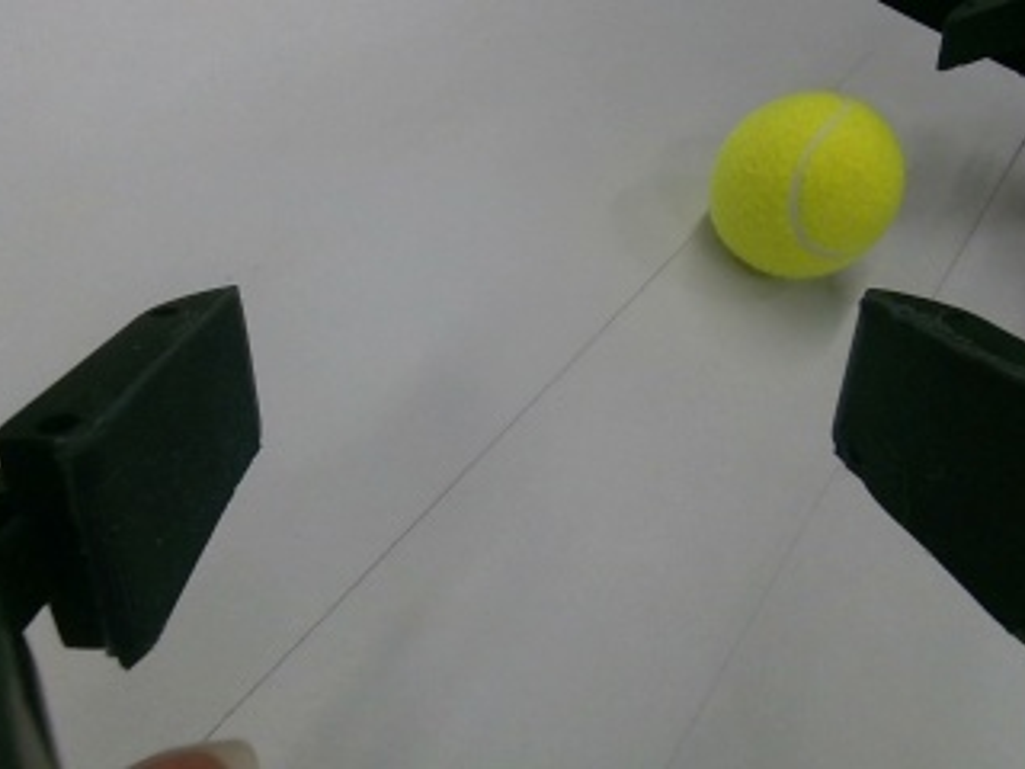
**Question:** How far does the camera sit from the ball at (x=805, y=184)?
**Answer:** 23.2 cm

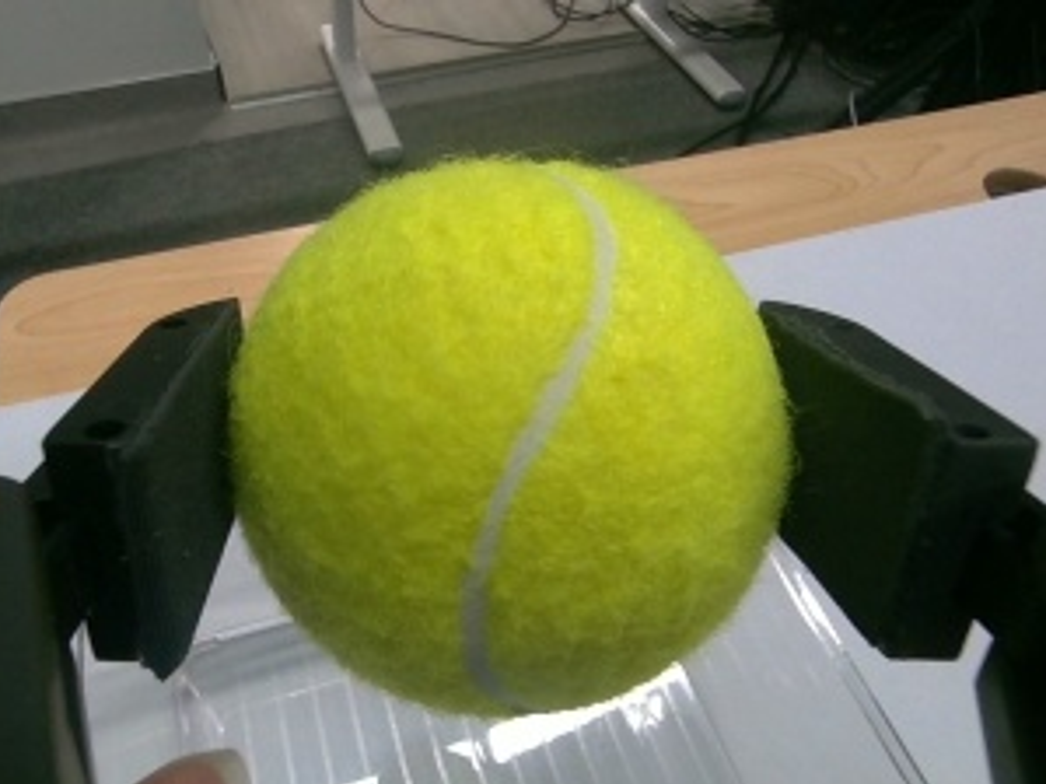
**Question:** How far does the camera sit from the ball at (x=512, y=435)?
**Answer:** 7.7 cm

